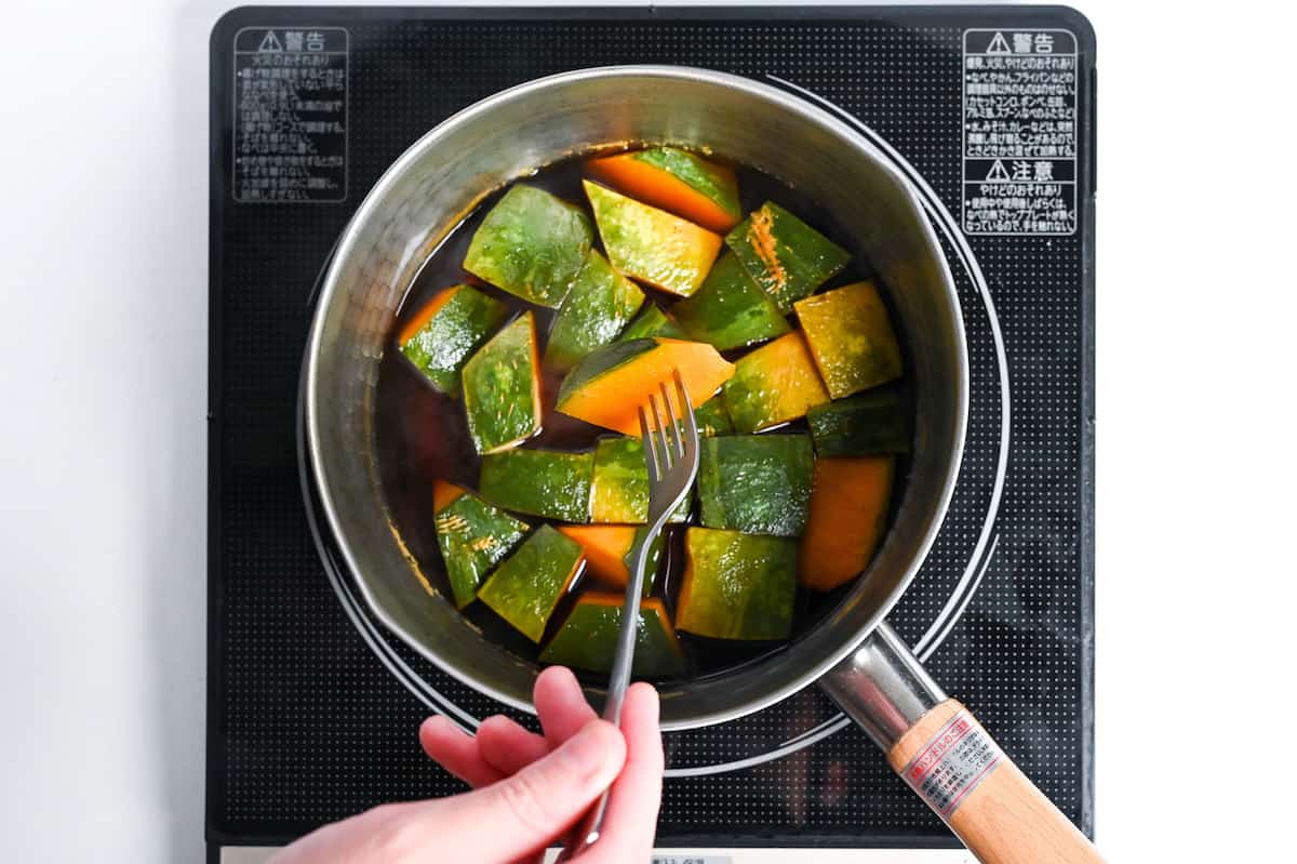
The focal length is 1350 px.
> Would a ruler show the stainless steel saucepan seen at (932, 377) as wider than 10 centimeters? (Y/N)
Y.
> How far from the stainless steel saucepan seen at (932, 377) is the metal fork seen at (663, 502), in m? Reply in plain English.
The distance of the metal fork seen at (663, 502) from the stainless steel saucepan seen at (932, 377) is about 0.093 meters.
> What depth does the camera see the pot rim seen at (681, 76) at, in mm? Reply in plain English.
The estimated depth of the pot rim seen at (681, 76) from the camera is 405 millimeters.
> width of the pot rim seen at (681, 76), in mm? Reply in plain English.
Width-wise, the pot rim seen at (681, 76) comes in at 196 millimeters.
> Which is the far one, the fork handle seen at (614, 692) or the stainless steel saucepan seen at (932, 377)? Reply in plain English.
Of the fork handle seen at (614, 692) and the stainless steel saucepan seen at (932, 377), the one with the larger depth is the stainless steel saucepan.
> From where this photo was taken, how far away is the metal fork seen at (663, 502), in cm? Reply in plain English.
The distance between the lens and the metal fork seen at (663, 502) is 41.3 centimeters.
